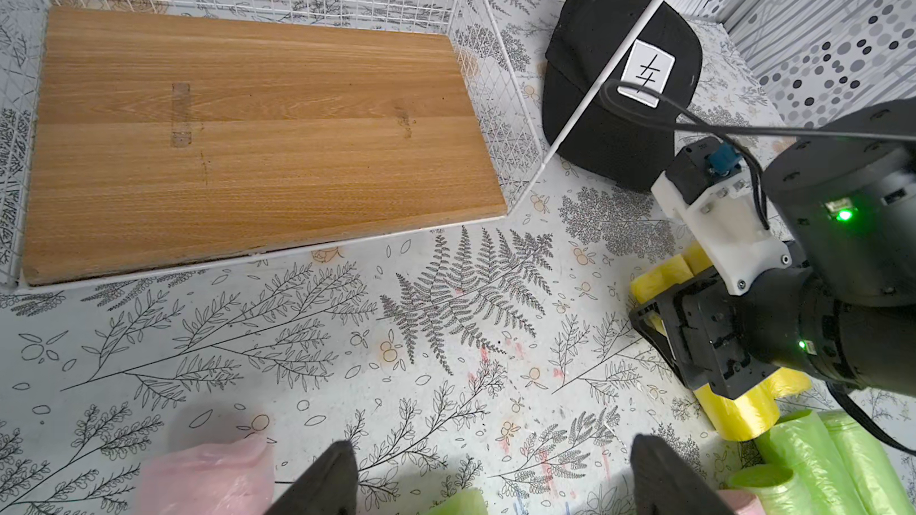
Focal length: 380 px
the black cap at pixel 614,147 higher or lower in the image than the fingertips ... Higher.
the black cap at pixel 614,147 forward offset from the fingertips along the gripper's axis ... 32 cm.
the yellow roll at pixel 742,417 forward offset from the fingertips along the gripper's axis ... 14 cm.
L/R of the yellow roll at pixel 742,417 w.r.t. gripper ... Right.
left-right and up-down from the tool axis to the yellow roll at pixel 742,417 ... 19 cm right, then 15 cm down.
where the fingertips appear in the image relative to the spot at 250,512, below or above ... Above.
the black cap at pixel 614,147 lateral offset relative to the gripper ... 12 cm right.
